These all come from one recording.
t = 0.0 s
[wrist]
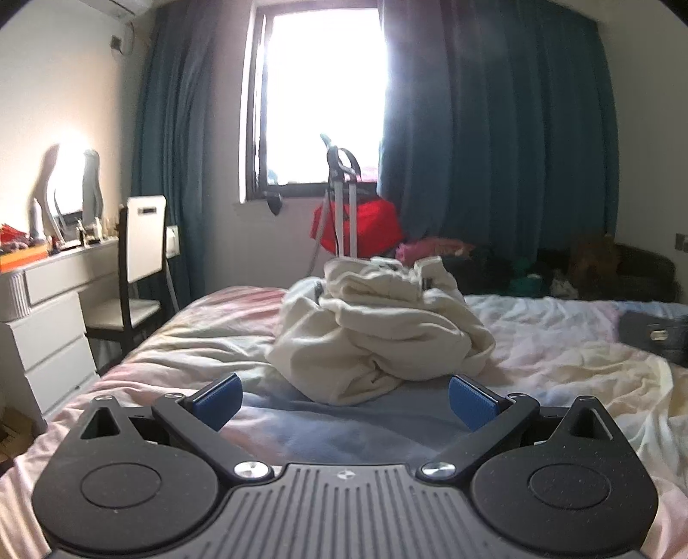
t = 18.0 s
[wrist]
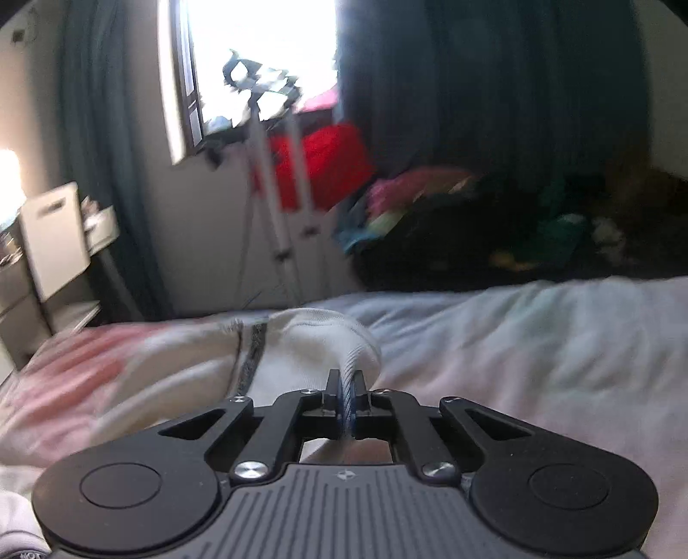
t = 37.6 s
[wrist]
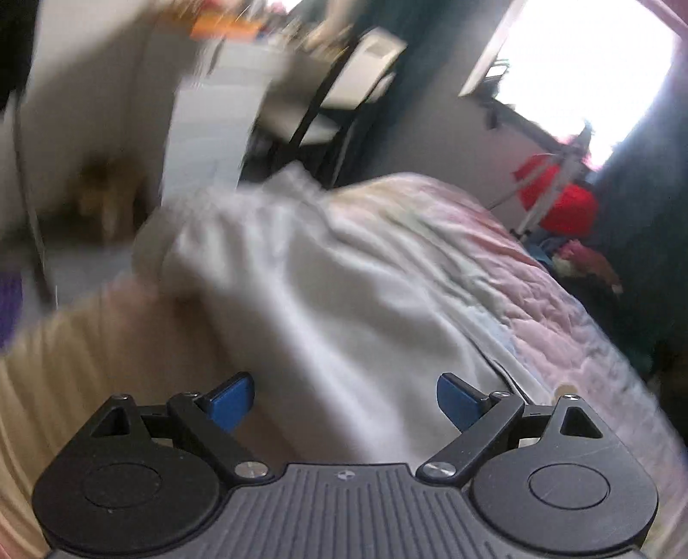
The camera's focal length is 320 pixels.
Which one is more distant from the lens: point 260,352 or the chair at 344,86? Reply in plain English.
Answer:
The chair at 344,86 is the farther one.
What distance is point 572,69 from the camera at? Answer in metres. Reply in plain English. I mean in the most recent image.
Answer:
The camera is 1.08 metres from point 572,69.
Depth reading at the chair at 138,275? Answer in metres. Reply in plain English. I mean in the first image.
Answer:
1.21 metres, roughly.
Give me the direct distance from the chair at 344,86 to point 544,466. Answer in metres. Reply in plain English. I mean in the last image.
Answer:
About 1.39 metres apart.
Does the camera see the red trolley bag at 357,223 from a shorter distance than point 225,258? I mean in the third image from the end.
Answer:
Yes.
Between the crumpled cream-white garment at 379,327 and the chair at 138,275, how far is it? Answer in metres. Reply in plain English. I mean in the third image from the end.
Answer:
Close to 1.27 metres.
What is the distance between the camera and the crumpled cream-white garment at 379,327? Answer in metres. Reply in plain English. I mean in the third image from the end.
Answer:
Looks like 0.40 metres.
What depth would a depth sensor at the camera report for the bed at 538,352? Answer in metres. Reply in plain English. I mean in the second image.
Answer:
Depth: 0.23 metres.
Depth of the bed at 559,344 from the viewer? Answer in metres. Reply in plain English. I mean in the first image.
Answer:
I'd estimate 0.51 metres.
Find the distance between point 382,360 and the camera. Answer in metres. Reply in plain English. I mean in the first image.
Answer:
Close to 0.42 metres.
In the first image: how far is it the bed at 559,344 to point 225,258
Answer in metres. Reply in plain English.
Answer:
About 1.83 metres, straight-line.
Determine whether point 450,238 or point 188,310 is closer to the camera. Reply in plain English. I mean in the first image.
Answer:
The closer one is point 188,310.
